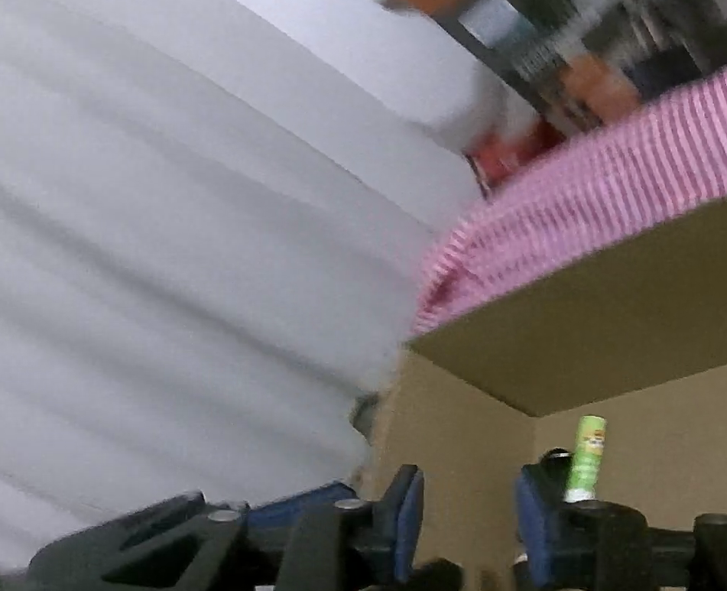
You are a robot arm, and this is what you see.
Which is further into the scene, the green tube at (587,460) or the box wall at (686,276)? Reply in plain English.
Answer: Seen from the camera, of the green tube at (587,460) and the box wall at (686,276) the further one is the green tube.
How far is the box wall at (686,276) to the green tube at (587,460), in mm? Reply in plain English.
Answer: Measured point to point, the box wall at (686,276) and the green tube at (587,460) are 136 millimeters apart.
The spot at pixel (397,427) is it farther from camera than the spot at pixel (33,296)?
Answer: No
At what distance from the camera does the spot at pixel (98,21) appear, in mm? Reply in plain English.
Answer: In this image, the depth of the spot at pixel (98,21) is roughly 1319 millimeters.
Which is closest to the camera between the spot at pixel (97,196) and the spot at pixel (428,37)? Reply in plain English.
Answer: Between the spot at pixel (97,196) and the spot at pixel (428,37), the one closer to the camera is the spot at pixel (97,196).
